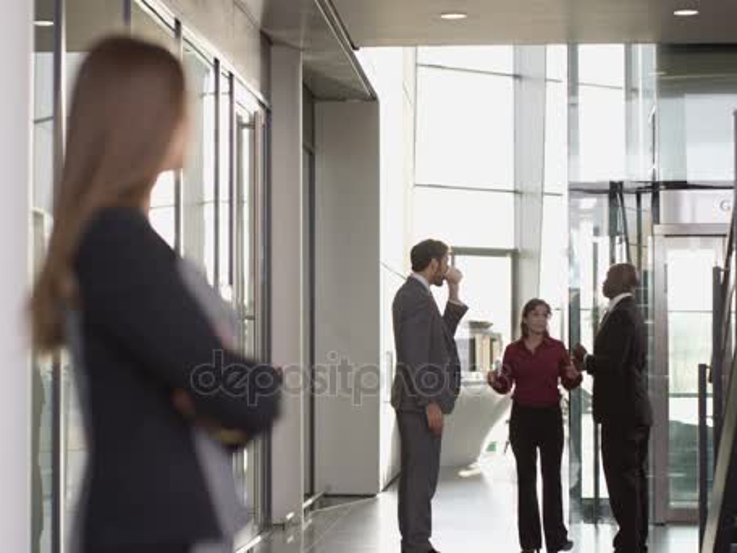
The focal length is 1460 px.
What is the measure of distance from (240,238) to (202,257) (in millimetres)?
1187

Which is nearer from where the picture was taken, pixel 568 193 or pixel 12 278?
pixel 12 278

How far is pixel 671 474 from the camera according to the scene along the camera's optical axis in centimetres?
1016

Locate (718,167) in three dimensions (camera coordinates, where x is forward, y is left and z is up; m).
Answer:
(10.34, -2.47, 0.77)

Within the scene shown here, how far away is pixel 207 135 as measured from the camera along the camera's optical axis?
7596 mm

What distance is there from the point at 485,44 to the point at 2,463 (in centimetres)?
709

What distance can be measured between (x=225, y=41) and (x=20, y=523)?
451 centimetres

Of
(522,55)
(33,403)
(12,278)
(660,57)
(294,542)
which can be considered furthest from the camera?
(522,55)

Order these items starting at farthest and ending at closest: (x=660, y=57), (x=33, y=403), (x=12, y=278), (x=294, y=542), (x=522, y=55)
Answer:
(x=522, y=55)
(x=660, y=57)
(x=294, y=542)
(x=33, y=403)
(x=12, y=278)

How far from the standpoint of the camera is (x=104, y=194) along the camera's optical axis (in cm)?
179

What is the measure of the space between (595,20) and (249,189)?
2.57 metres

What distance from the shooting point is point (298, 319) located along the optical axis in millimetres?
9722

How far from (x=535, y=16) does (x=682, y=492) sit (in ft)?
11.3

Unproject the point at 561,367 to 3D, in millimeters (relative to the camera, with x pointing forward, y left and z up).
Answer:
(7767, -1027, -486)

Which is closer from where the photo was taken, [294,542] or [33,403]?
[33,403]

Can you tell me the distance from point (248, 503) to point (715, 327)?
384 centimetres

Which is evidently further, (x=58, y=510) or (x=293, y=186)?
(x=293, y=186)

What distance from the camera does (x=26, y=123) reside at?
4.14m

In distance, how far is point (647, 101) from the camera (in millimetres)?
10525

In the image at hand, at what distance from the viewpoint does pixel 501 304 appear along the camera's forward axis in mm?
19492

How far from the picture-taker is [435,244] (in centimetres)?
780

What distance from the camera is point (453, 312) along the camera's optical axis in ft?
27.2

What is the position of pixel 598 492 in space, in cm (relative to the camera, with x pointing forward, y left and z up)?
(1007, -159, -149)
